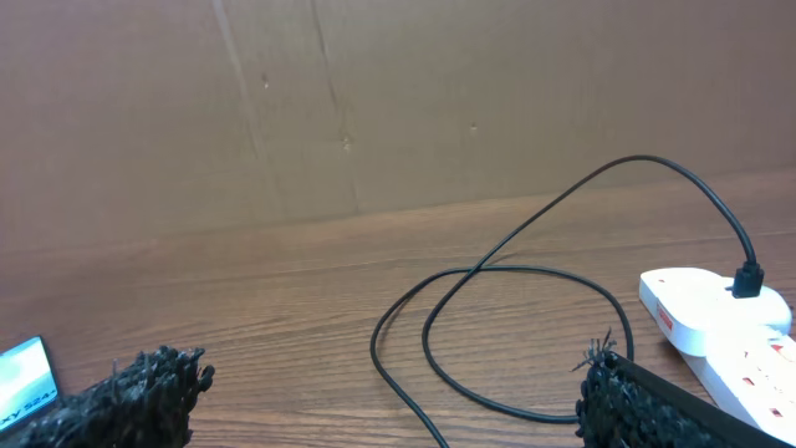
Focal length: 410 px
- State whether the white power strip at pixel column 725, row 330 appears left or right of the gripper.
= right
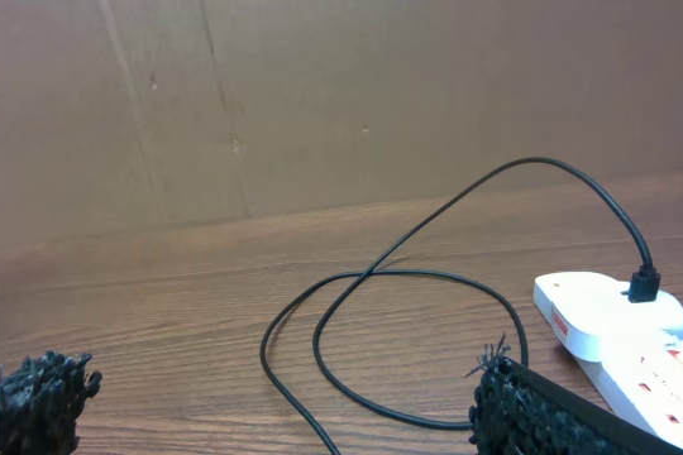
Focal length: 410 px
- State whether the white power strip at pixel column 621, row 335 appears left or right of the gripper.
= right
